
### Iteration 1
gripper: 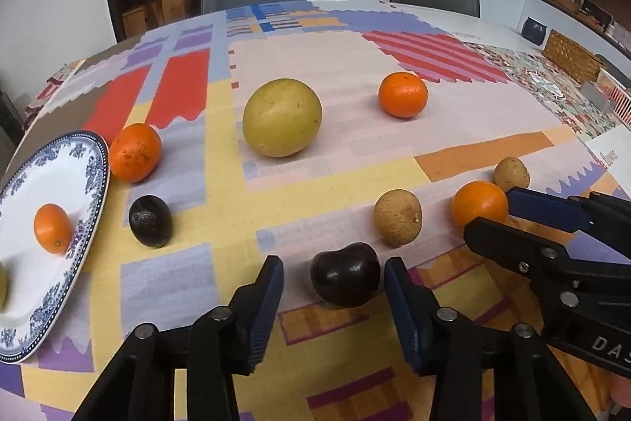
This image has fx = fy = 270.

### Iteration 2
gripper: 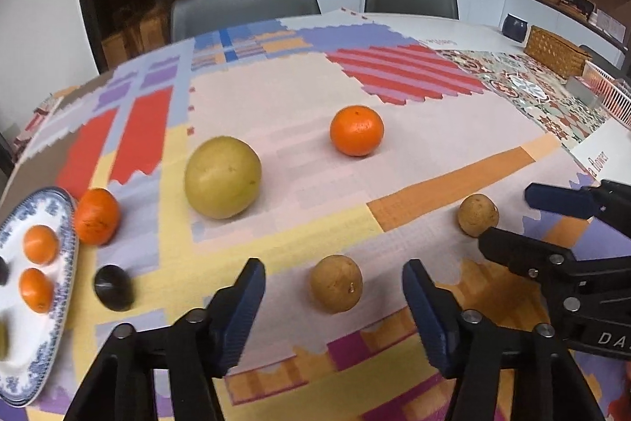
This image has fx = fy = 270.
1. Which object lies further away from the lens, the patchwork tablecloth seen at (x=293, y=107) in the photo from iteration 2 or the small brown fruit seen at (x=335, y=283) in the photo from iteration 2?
The patchwork tablecloth.
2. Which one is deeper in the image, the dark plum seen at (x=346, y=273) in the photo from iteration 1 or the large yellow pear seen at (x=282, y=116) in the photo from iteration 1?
The large yellow pear.
